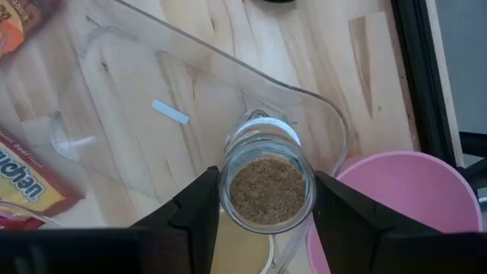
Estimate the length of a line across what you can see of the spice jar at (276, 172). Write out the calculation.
Real size ≈ 3.7 cm
Endpoints: (221, 172), (313, 172)
Size in pixels = 313 - 221 = 92 px
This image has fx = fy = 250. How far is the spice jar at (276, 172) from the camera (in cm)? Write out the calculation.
Depth = focal length · real size / size in pixels = 250 · 3.7 / 92 = 10.1 cm
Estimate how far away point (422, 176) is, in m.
0.229
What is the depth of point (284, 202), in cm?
10.3
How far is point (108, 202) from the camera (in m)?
0.268
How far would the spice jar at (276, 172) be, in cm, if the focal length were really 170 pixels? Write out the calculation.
Depth = focal length · real size / size in pixels = 170 · 3.7 / 92 = 6.8 cm
